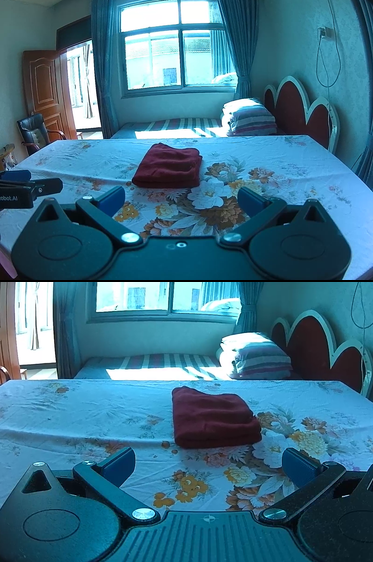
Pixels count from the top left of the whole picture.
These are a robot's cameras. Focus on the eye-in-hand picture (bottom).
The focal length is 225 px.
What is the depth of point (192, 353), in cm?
234.9
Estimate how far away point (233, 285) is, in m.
2.254
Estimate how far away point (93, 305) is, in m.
1.945
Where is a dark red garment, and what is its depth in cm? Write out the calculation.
Position in the image: (214, 418)
Opposite edges: (173, 418), (253, 415)
Span in the image = sqrt((253 - 173)^2 + (418 - 415)^2) = 80 px
True span: about 22.0 cm
Distance = focal length * true span / span in the image = 225 * 22.0 / 80 = 61.9 cm
